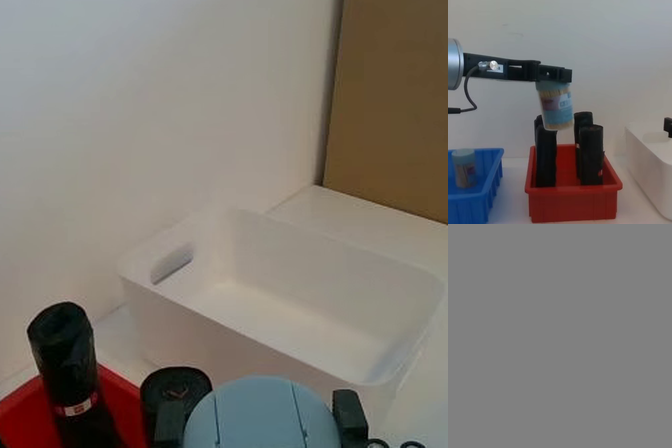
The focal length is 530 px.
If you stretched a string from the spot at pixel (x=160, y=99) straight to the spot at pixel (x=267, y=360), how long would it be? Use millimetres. I'd say 328 mm.
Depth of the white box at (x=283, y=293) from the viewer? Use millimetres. I'd estimate 657 mm.
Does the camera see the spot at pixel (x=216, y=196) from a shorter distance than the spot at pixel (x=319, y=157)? Yes
